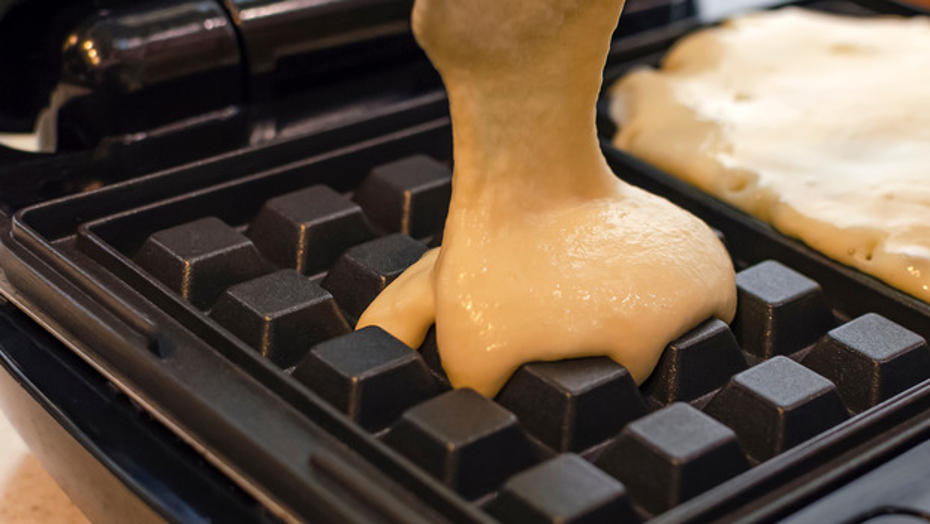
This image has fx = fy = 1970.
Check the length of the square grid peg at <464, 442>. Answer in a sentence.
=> Along its longest axis, the square grid peg at <464, 442> measures 20 mm.
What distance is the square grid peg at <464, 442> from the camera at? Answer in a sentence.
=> From the lens, the square grid peg at <464, 442> is about 263 mm away.
